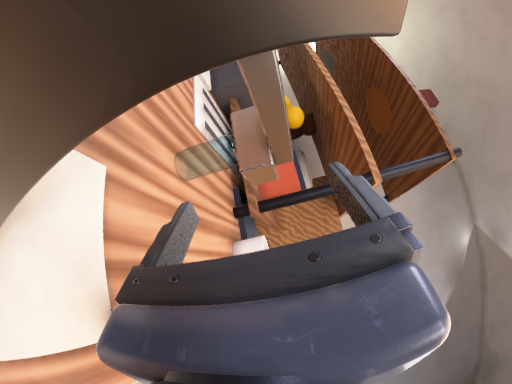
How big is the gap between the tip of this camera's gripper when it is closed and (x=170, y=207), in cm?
23.5

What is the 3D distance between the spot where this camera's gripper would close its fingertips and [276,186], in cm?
62.0

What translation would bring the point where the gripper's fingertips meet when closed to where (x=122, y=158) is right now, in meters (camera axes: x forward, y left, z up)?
(0.080, 0.187, 0.048)

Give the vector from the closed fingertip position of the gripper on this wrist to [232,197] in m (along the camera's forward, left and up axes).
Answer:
(0.583, 0.088, -0.019)

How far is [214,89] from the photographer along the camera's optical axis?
2.496 feet

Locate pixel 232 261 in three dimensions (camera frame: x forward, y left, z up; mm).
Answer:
(67, 8, -24)

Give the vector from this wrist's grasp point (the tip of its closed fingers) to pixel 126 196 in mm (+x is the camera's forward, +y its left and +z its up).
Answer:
(76, 174, -4)

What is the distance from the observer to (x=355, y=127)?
26.31 inches

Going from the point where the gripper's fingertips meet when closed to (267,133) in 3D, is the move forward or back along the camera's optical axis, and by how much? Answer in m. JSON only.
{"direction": "back", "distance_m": 0.022}

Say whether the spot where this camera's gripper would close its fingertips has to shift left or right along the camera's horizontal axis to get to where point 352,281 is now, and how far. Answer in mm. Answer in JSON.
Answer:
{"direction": "right", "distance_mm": 23}

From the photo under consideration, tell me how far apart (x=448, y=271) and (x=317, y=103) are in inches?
68.90

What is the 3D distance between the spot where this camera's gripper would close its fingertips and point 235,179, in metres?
0.704

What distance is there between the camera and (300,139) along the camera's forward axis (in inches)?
66.80

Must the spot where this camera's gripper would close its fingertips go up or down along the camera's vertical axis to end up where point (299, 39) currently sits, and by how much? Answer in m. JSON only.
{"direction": "up", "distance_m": 0.024}

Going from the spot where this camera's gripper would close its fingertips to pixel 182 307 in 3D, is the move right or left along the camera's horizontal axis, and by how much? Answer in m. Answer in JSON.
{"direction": "left", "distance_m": 0.026}

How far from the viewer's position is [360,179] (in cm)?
11.0

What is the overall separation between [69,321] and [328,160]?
1.317 meters

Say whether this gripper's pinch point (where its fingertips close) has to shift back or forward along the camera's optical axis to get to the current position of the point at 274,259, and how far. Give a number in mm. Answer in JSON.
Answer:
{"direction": "back", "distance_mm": 93}

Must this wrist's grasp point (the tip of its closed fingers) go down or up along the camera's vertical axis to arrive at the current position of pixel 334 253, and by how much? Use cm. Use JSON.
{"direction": "down", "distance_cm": 1.7}

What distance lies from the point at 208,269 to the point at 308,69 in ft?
3.872
